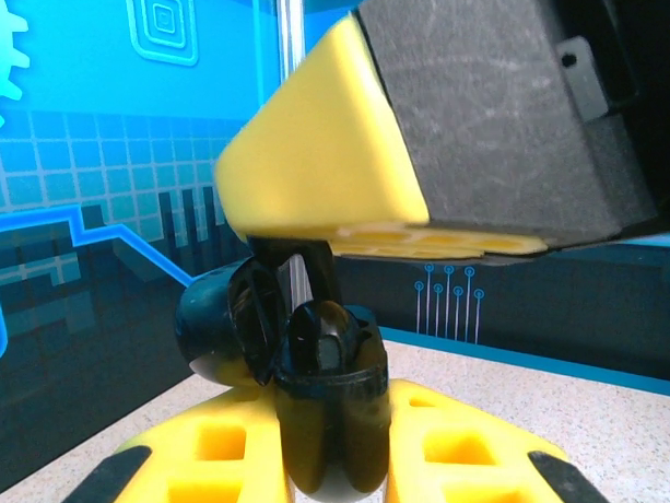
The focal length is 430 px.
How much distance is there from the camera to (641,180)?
0.075 metres

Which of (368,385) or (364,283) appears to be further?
(364,283)

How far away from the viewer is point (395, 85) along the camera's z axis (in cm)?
6.4

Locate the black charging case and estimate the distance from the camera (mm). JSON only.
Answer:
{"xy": [327, 407], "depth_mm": 66}

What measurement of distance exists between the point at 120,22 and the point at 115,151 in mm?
164

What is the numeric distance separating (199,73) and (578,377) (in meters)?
0.748

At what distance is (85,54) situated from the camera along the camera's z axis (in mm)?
500

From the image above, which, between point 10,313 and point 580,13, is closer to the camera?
point 580,13

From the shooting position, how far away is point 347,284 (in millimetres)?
892

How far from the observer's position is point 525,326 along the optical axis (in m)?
0.728

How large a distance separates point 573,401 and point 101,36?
0.778 m

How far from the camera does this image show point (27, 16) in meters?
0.446

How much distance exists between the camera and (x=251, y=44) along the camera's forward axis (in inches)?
29.37

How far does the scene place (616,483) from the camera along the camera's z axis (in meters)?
0.443

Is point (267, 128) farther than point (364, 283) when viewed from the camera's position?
No

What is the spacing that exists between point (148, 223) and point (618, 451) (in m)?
0.657

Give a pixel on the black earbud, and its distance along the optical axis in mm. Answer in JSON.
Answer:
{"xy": [335, 434], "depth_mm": 67}

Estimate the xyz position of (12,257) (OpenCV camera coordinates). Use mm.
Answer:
(-347, 6, 451)

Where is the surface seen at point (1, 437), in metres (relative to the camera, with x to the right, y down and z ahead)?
(-0.360, 0.201, 0.454)
